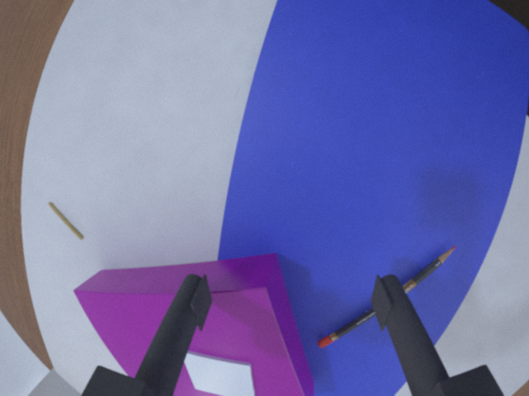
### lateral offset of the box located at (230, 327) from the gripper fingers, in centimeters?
left by 4.1 cm

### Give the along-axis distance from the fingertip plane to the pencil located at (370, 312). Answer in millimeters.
32 mm

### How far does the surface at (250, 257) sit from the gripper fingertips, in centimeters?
5.7 cm

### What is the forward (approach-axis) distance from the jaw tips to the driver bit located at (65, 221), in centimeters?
6.6 cm

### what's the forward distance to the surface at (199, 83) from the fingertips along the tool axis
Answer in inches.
2.8 in

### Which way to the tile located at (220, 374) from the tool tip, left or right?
left

